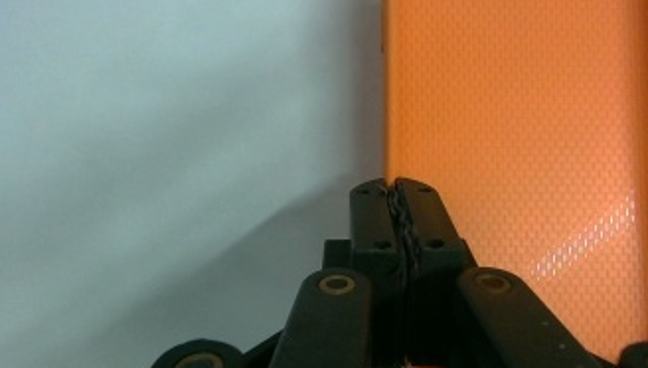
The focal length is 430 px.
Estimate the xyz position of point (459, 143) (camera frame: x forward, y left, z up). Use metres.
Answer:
(0.094, -0.030, 0.009)

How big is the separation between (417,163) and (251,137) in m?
0.055

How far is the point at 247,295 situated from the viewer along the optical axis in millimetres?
120

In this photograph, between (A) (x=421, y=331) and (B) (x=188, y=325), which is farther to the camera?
(B) (x=188, y=325)

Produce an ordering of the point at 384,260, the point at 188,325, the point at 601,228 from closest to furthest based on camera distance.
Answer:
the point at 384,260 < the point at 601,228 < the point at 188,325

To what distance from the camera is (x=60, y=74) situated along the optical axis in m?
0.131

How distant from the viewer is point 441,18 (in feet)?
0.318

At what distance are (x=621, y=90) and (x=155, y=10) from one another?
0.129m

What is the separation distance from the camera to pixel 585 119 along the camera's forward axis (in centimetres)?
9.3

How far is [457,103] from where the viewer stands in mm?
95

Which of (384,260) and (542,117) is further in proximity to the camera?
(542,117)

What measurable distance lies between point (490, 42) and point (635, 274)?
0.060 metres

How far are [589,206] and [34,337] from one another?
143 mm

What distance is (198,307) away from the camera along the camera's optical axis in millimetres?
119

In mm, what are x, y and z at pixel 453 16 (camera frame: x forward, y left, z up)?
(97, -29, 38)

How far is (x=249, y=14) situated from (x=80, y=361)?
11.0cm

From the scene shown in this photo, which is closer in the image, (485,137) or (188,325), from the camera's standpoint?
(485,137)

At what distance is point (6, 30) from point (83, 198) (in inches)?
2.22

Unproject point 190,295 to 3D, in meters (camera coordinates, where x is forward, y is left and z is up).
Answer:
(0.119, 0.037, -0.031)

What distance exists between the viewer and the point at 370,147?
0.419 feet

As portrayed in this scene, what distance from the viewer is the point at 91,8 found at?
135mm

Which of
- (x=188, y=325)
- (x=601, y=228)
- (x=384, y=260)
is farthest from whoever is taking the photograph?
(x=188, y=325)

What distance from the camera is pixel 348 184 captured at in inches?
4.95
